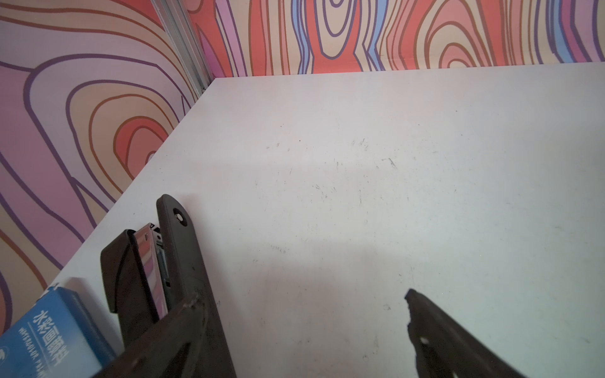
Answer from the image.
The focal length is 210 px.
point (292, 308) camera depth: 155 mm
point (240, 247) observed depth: 190 mm
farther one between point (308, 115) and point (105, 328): Point (308, 115)
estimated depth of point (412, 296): 88 mm
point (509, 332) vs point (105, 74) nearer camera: Point (509, 332)
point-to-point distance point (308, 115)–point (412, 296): 259 mm
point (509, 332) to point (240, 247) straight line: 198 mm
